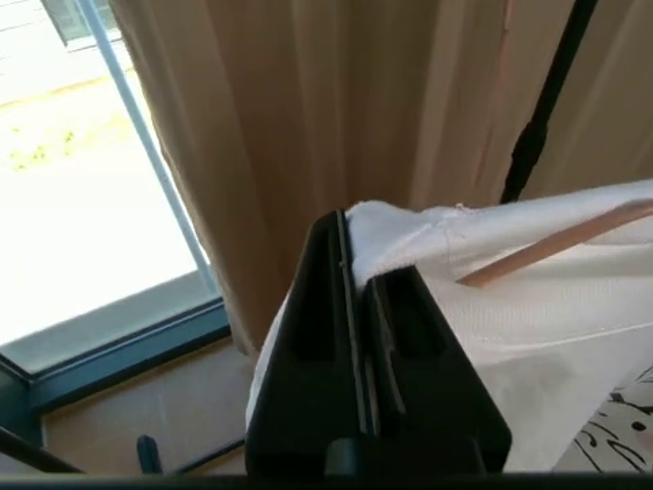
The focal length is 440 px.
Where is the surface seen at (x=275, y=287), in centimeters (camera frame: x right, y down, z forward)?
(-11.5, 9.4, 98.0)

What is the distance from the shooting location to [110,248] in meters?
1.046

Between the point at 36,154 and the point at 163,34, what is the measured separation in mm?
478

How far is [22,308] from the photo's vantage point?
1.056 m

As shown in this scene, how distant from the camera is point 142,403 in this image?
1.180 m

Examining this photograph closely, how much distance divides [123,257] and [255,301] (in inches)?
15.69

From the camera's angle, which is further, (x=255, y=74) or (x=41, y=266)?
(x=41, y=266)

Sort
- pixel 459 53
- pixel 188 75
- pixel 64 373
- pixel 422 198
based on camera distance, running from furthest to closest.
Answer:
pixel 64 373, pixel 422 198, pixel 459 53, pixel 188 75

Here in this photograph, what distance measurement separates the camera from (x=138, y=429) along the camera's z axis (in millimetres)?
1137

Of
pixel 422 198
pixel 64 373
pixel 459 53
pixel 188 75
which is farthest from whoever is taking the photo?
pixel 64 373

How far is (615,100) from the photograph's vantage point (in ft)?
3.058

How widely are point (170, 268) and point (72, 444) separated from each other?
0.511 metres

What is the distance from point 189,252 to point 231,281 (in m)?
0.402

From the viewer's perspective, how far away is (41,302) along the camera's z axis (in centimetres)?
106.9

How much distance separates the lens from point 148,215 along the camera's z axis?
103.0 cm

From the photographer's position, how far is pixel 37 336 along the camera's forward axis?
113.6cm

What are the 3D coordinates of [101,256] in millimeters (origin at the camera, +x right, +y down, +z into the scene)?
(-545, 28, 1054)

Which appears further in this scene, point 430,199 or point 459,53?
point 430,199

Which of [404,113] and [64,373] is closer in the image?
[404,113]

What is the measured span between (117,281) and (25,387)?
394 millimetres

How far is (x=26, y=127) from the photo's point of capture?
76.5 centimetres

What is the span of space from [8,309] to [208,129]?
0.796m

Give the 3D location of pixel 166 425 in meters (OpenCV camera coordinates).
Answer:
(-0.418, 0.470, 1.140)
